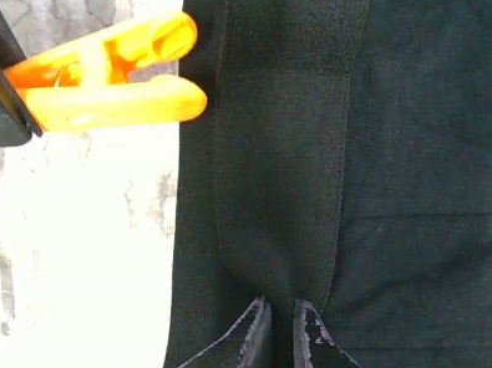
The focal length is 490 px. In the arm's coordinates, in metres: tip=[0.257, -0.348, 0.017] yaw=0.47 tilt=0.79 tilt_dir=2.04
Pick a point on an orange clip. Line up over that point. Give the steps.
Orange clip: pixel (74, 87)
Where the gripper would land: (284, 308)
Offset right in the picture ~ -0.051 m
Offset up in the picture ~ 0.059 m
Picture right, in the arm's axes = (cos(yaw), sin(yaw)) = (cos(0.47), sin(0.47)) = (0.892, 0.453)
Picture up, in the arm's axes = (-sin(yaw), cos(yaw)) = (-0.453, 0.892)
Move = offset right * picture right + offset up * picture up = -0.051 * (0.892, 0.453) + 0.059 * (-0.453, 0.892) = (-0.072, 0.030) m
Goal = tip + move = (0.257, -0.348) + (-0.072, 0.030) = (0.185, -0.318) m
Length of the move = sqrt((-0.072)**2 + 0.030**2) = 0.078 m
Already lined up (within 0.02 m)? 0.078 >= 0.02, so no
